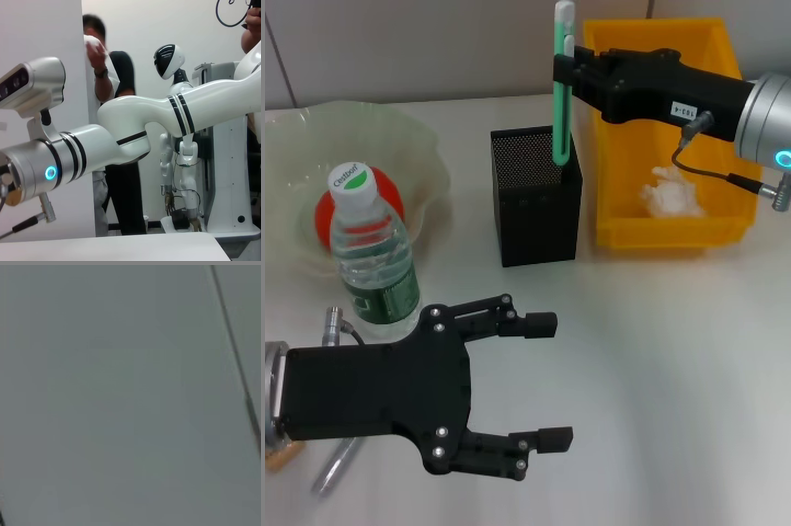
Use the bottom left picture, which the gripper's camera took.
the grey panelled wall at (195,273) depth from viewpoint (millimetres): 517
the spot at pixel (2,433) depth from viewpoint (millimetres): 808
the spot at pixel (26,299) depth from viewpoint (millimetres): 692
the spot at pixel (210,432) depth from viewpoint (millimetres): 561
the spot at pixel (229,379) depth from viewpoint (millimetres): 526
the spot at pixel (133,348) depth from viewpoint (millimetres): 597
